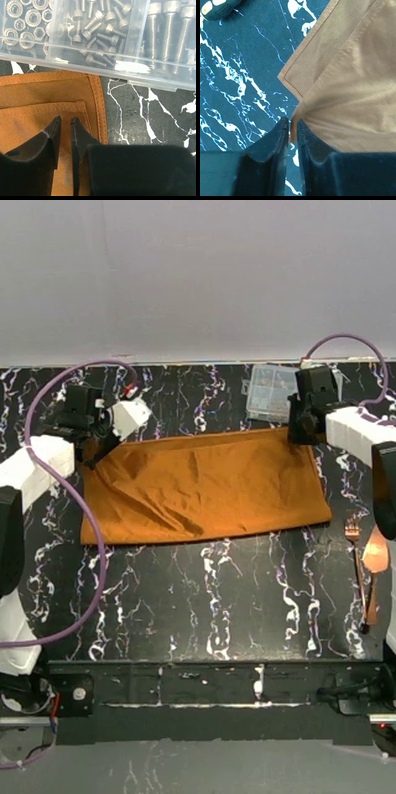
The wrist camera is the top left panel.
How far am I from the box seen at [63, 32], measured at the fingertips?
(1) 71 mm
(2) 26 mm
(3) 43 mm
Answer: 1
